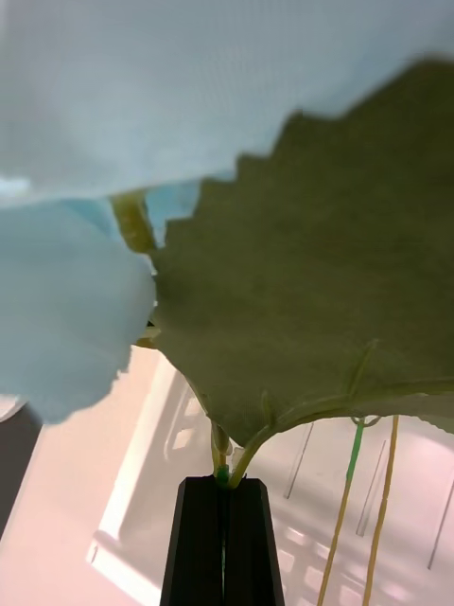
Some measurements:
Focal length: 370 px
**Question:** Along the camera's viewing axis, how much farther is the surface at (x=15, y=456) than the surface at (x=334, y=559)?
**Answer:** 127 millimeters.

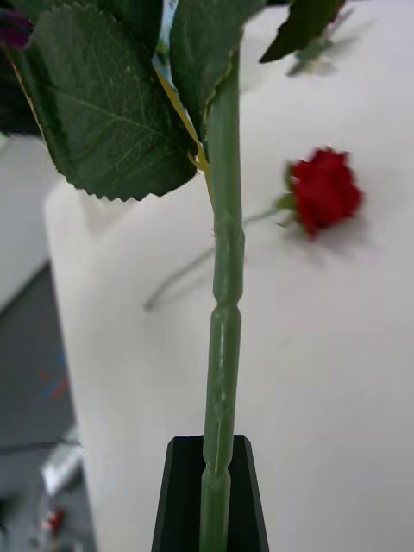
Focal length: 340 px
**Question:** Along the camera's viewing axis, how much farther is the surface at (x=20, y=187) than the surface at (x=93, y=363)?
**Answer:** 1770 millimeters.

